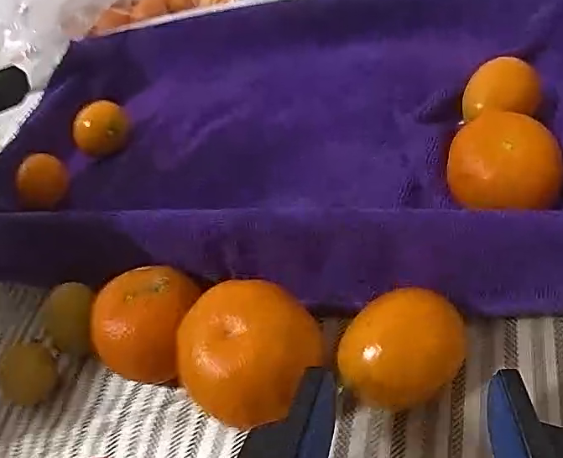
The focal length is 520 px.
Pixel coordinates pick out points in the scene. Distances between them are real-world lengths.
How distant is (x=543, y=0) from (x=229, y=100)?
0.625ft

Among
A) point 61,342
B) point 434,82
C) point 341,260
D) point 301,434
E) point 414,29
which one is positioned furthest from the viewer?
point 414,29

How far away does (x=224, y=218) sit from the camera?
0.542ft

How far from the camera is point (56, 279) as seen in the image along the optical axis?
0.22 meters

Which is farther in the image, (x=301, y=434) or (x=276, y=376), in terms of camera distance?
(x=276, y=376)

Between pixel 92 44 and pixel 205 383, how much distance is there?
298 mm

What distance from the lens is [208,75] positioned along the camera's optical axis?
13.28 inches

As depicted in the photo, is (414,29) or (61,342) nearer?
(61,342)

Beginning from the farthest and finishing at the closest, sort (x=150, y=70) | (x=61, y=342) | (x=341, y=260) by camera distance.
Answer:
(x=150, y=70)
(x=61, y=342)
(x=341, y=260)

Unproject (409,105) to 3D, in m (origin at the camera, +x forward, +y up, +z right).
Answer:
(0.238, 0.060, 0.059)

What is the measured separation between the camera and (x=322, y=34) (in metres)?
0.32

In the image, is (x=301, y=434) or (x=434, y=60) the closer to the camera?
(x=301, y=434)

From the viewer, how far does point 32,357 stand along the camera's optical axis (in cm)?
17.9

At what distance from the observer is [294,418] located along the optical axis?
0.10m

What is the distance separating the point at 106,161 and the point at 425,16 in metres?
0.21

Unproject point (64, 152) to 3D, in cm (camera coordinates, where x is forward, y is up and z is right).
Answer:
(31.2, 4.9, -14.3)

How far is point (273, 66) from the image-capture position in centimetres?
31.7

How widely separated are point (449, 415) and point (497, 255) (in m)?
0.05

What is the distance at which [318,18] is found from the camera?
0.31 metres

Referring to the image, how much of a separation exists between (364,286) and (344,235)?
0.02m

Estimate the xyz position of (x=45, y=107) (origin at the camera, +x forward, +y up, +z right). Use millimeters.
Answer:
(314, 79, -161)

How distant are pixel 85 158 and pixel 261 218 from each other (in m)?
0.19

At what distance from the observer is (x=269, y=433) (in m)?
0.09
